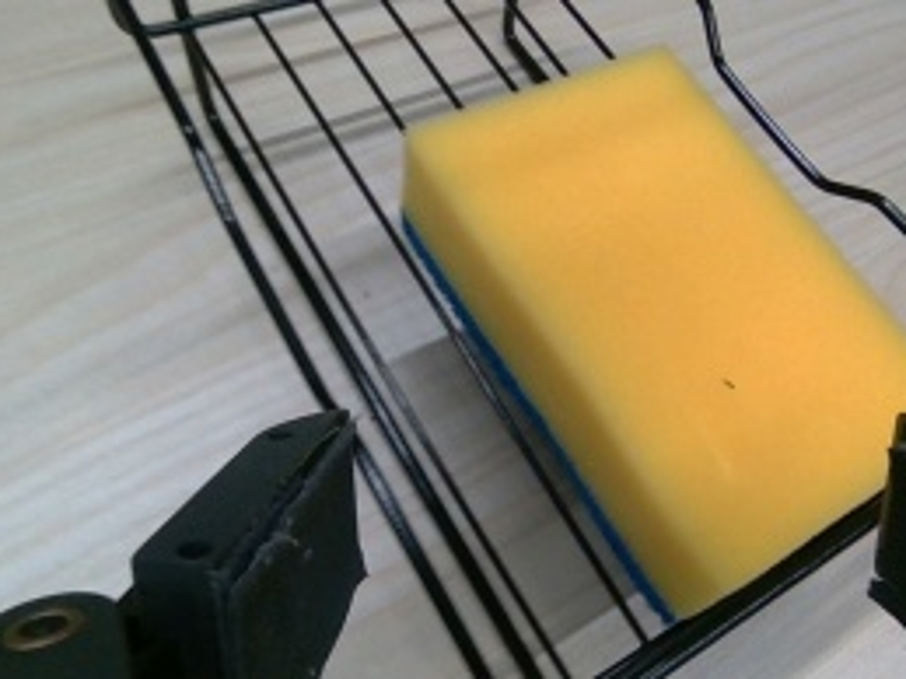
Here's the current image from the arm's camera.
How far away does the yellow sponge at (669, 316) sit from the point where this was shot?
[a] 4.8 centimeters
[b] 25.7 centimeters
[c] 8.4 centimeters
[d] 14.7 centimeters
d
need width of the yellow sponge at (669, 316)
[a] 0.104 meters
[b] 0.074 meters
b
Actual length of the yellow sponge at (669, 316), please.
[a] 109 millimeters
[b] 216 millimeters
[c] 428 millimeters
a
